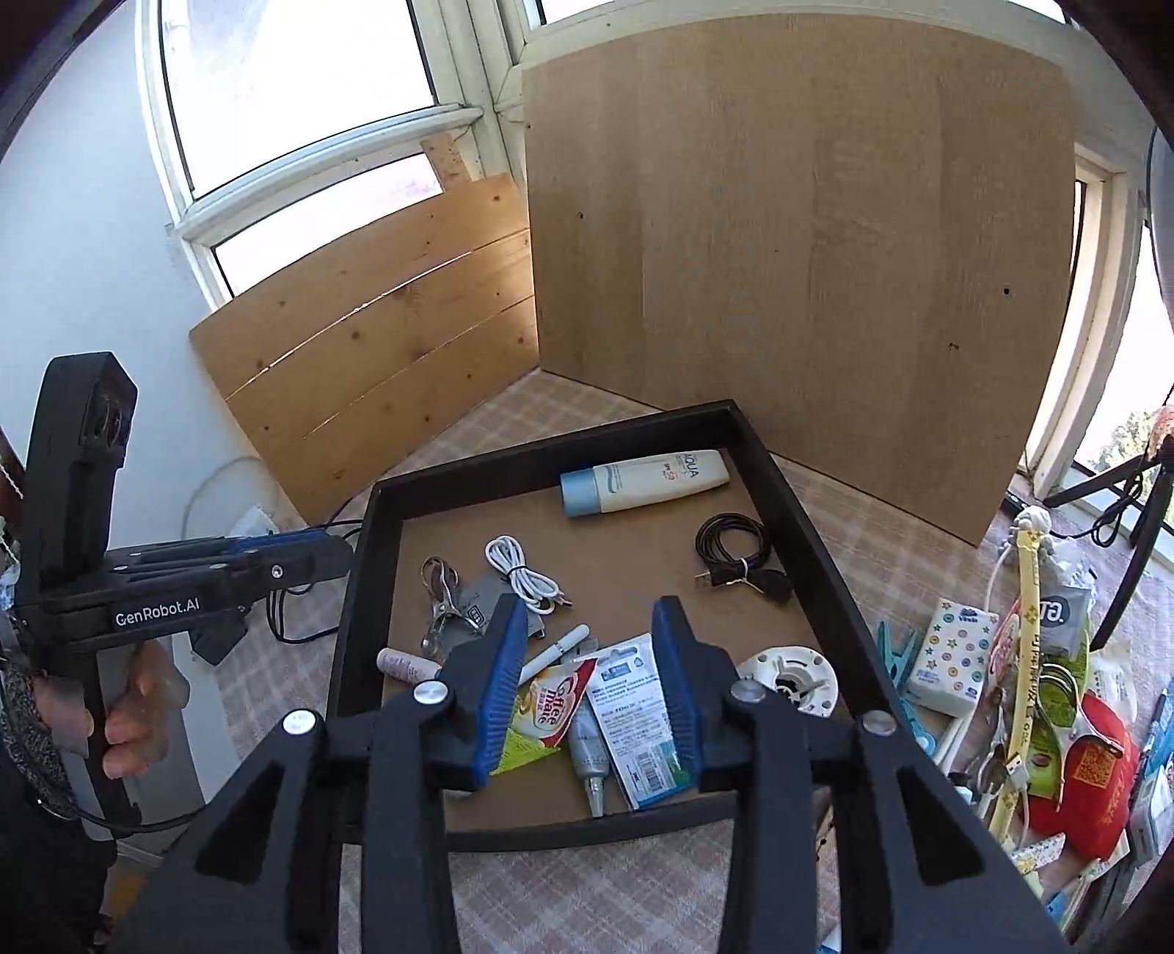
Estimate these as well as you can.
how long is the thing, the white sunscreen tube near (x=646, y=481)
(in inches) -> 5.6 inches
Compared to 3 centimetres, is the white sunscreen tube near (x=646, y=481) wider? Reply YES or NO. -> YES
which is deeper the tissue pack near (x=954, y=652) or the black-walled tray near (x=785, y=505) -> the black-walled tray
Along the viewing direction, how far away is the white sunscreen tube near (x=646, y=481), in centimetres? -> 36.8 centimetres
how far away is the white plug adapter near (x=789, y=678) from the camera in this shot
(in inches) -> 8.7 inches
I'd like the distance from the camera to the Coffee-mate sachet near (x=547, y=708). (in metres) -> 0.257 metres
